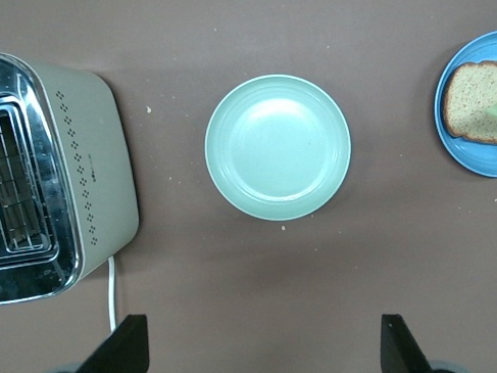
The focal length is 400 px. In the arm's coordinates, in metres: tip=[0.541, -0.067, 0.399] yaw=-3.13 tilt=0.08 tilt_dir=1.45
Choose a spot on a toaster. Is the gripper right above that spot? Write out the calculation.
Toaster: pixel (44, 145)
Going straight down, the gripper lands at: (286, 168)
Error right in the image: about -0.228 m
Error up in the image: about 0.056 m
Image right, in the arm's axes = (cos(yaw), sin(yaw)) = (cos(-3.13), sin(-3.13)) = (-1.000, -0.012)
Image up, in the arm's axes = (-sin(yaw), cos(yaw)) = (0.012, -1.000)
Move = error right * image right + error up * image up = -0.228 * (-1.000, -0.012) + 0.056 * (0.012, -1.000) = (0.229, -0.053) m
New position = tip + move = (0.541, -0.067) + (0.229, -0.053) = (0.770, -0.120) m
Length of the move = sqrt(0.229^2 + (-0.053)^2) = 0.235 m
Lined up (within 0.02 m)? 0.235 >= 0.02, so no
